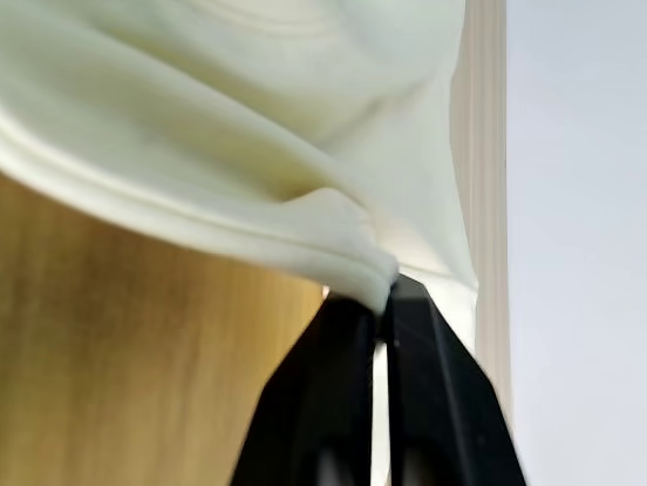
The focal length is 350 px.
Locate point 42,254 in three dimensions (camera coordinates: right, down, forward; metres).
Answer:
(-0.078, 0.003, 0.104)

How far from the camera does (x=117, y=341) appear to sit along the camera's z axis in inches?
4.50

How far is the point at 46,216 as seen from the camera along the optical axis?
104 mm

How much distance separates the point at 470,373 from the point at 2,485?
5.07 inches

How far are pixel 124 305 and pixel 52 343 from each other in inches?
0.80

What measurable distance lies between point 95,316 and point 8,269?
2.5 cm

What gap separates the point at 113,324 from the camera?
0.114 metres

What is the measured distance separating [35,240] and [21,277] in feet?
0.035

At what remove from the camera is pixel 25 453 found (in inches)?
4.03

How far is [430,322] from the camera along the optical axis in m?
0.066

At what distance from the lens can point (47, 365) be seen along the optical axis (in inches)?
4.15

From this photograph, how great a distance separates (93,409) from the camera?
0.367 ft

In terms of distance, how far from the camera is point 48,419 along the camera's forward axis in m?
0.106

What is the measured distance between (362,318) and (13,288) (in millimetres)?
97

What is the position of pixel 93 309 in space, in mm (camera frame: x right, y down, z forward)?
(-69, 20, 111)

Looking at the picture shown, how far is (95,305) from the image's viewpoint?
0.111 meters

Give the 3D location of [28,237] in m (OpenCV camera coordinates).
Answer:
(-0.081, -0.001, 0.102)
